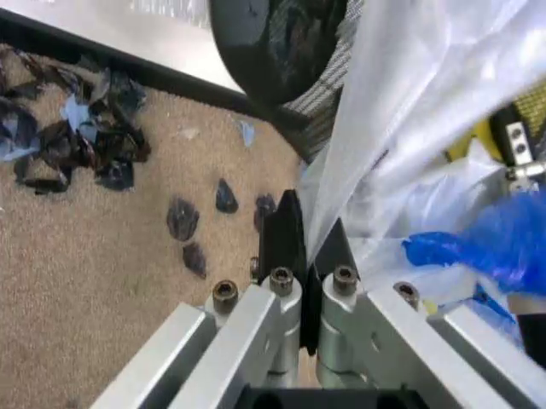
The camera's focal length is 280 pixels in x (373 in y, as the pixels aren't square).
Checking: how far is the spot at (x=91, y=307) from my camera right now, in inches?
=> Around 15.6 in
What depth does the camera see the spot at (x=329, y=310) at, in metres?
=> Around 0.089 m
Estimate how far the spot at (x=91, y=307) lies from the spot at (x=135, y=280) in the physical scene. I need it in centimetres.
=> Around 6.5 cm
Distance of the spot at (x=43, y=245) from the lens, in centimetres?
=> Around 38.1 cm
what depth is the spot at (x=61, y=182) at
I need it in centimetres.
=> Around 40.7 cm
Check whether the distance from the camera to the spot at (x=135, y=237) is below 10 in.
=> Nope
